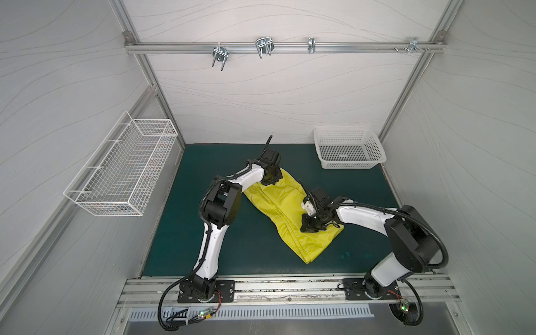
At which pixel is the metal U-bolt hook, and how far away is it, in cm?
(220, 54), 80.5 cm
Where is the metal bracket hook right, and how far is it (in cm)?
(413, 43), 77.8 cm
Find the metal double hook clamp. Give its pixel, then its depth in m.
(265, 45), 0.782 m
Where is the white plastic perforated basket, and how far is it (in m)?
(361, 148), 1.214 m
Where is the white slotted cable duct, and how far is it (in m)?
(369, 311), 0.716 m
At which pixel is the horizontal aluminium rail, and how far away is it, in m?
(417, 47), 0.756 m
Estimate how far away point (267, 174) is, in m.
0.801
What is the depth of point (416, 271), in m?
0.462
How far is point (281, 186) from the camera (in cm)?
102.5
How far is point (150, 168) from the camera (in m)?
0.650
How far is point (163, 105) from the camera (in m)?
1.014
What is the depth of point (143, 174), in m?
0.607
